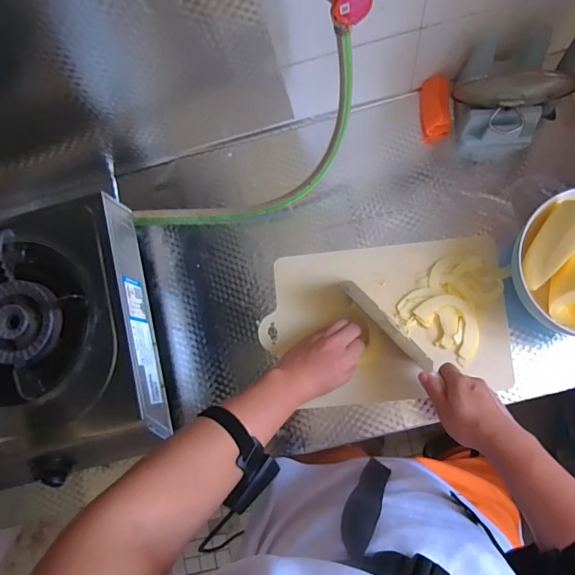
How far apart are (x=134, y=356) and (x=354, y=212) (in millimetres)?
494

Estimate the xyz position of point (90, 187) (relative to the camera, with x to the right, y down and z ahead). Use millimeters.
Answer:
(-311, -155, 717)

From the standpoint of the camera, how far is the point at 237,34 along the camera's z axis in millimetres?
873

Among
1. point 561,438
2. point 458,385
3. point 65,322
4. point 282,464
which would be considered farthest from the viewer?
point 561,438

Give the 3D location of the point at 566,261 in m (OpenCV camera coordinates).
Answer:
(0.359, -0.032, 0.471)

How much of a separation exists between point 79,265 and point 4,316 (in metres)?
0.13

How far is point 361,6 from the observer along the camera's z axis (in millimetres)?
369

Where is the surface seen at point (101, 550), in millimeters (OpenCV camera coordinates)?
(-134, 195, 294)

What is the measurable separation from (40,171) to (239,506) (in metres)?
0.67

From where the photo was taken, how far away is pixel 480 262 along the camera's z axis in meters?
0.57

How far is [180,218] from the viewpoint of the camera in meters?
0.68

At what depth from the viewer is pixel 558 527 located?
0.31m

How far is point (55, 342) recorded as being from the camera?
1.961 feet

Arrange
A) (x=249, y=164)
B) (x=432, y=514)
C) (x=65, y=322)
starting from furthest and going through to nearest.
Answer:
(x=249, y=164), (x=65, y=322), (x=432, y=514)

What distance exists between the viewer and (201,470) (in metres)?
0.37

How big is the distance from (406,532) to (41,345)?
53.1 cm

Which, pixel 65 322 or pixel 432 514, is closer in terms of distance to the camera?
pixel 432 514

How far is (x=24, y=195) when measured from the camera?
0.76 meters

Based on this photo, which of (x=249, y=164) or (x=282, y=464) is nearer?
(x=282, y=464)

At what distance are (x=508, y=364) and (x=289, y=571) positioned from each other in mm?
449

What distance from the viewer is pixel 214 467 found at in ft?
1.25

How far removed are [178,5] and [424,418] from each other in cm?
87.4

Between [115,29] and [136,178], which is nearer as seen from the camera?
[136,178]
